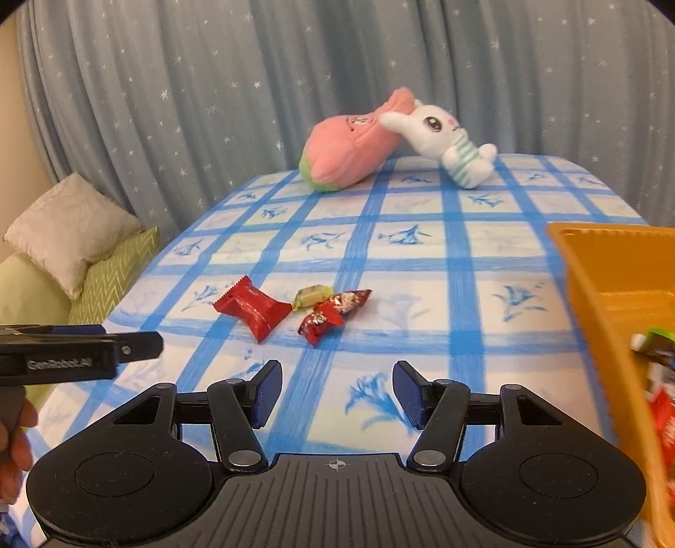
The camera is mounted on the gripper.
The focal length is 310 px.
**i need the depth for the yellow-green candy seen at x=311, y=295**
~11.7 inches

**i need the depth for the red foil candy seen at x=333, y=313**
~10.4 inches

**i need the depth for the blue-checked bench seen at x=421, y=261**
~12.8 inches

**i need the depth for the red snack packet seen at x=252, y=307**
~11.0 inches

**i need the depth for the spot at pixel x=500, y=304**
~10.0 inches

**i need the depth for the spot at pixel x=353, y=65**
~24.6 inches

